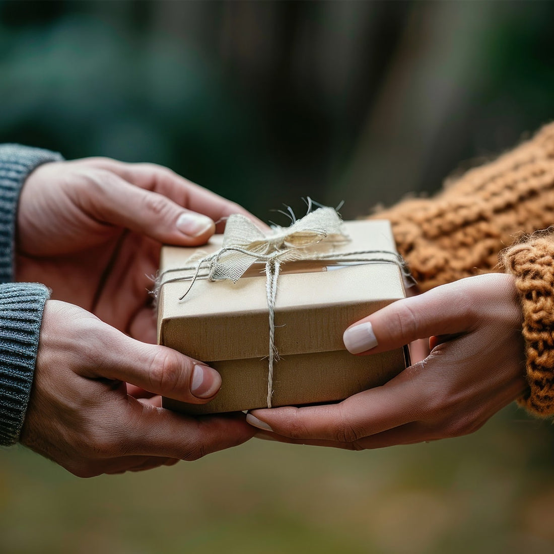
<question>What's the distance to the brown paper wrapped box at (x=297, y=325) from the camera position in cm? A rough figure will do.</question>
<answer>41</answer>
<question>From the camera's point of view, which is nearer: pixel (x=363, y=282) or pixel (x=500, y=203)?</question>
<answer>pixel (x=363, y=282)</answer>
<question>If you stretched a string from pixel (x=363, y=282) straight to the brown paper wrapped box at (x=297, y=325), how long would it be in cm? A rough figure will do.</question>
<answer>4</answer>
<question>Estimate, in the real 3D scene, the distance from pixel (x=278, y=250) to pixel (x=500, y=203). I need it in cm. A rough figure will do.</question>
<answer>19</answer>
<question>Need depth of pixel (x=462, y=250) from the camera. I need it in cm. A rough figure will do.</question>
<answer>54</answer>
